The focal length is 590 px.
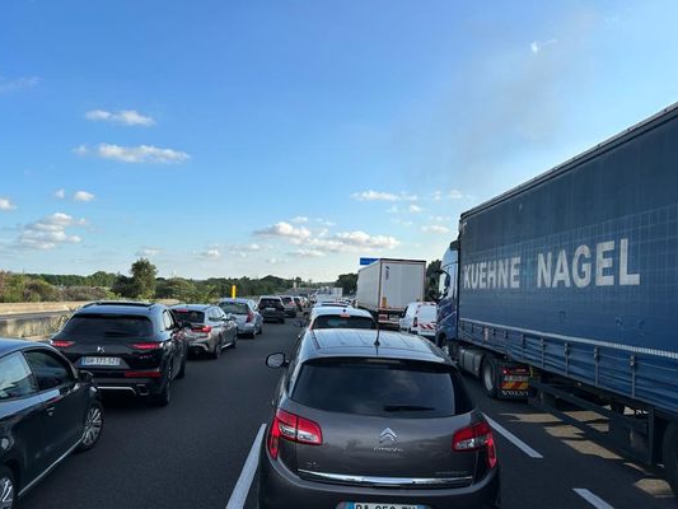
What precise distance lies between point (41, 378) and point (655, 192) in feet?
19.7

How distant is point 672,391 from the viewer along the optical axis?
520 centimetres

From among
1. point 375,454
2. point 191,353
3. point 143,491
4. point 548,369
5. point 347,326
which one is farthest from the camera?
point 191,353

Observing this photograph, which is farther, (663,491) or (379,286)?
(379,286)

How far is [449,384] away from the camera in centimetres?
414

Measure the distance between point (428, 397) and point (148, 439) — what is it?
4.48 meters

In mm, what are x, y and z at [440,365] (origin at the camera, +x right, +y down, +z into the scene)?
(728, 798, 4215)

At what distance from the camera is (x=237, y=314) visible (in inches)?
904

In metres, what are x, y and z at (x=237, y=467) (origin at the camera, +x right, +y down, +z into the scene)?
(-1.05, 2.20, 6.03)

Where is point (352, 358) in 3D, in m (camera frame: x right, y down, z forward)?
(0.10, 0.73, 4.14)

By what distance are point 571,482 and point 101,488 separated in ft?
15.0

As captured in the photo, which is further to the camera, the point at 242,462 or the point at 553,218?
the point at 553,218

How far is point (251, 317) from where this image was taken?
23.2 meters

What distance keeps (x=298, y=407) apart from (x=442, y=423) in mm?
946

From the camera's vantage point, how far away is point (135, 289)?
57604 millimetres

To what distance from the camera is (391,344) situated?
186 inches

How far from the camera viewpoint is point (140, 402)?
9398mm

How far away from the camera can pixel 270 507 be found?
376 centimetres

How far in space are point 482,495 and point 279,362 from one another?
3.13 metres

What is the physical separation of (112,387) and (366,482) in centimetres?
580

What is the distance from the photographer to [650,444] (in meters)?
5.62

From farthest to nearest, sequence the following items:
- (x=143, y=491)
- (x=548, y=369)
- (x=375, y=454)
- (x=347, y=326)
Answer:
1. (x=347, y=326)
2. (x=548, y=369)
3. (x=143, y=491)
4. (x=375, y=454)

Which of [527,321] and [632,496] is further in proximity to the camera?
[527,321]
